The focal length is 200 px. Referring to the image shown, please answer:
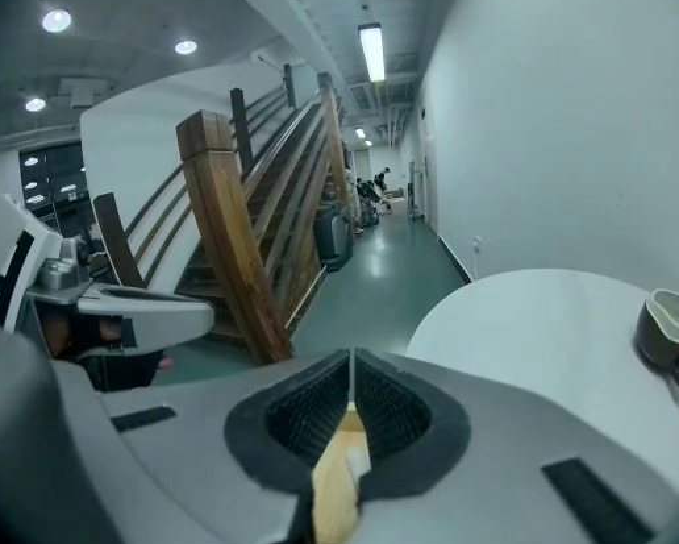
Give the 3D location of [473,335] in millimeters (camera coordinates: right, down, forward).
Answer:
(168, 84, 219)

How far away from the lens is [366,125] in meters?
3.706

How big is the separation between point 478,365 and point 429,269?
1.813 m

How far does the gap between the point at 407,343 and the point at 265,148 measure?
337.5 centimetres

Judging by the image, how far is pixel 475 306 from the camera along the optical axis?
0.263m

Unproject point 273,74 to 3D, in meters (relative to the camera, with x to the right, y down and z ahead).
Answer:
(-1.413, -3.906, 2.809)

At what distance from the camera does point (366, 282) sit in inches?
72.70

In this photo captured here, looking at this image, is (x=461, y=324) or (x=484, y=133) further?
(x=484, y=133)

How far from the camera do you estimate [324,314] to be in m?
1.530

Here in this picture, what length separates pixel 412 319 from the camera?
130.1 centimetres

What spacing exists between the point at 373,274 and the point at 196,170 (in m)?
1.658

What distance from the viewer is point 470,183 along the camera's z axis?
120.5 cm

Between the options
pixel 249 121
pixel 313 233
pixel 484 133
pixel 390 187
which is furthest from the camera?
pixel 390 187

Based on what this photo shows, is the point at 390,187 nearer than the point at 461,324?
No

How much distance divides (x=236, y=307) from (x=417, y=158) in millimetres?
3652

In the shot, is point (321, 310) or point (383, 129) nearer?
point (321, 310)

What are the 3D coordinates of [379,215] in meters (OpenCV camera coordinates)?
(0.889, -1.256, 4.236)

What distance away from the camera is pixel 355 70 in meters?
2.017

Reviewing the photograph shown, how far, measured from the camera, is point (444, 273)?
1712 millimetres

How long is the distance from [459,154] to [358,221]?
2009mm

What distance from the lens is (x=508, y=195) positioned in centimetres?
76.2

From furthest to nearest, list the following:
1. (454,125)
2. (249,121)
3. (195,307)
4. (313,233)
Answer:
(249,121), (313,233), (454,125), (195,307)

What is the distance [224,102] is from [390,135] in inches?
130.65
